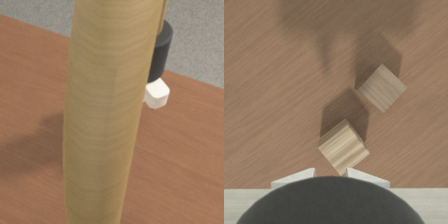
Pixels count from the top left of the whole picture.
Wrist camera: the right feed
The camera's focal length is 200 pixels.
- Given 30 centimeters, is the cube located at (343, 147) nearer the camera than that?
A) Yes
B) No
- A
